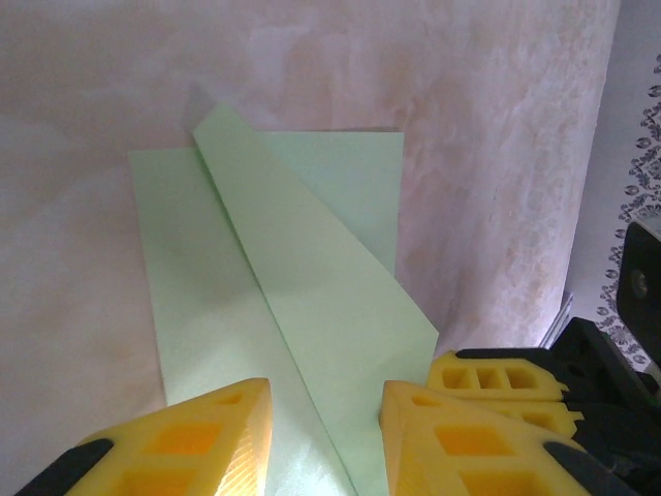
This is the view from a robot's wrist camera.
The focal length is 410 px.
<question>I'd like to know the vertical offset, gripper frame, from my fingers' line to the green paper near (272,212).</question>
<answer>That's 1.4 inches up, gripper frame.</answer>
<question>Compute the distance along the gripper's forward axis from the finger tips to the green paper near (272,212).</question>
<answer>Looks like 1.2 inches.</answer>
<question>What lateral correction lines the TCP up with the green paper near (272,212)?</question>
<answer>Just about 0.6 inches left.</answer>
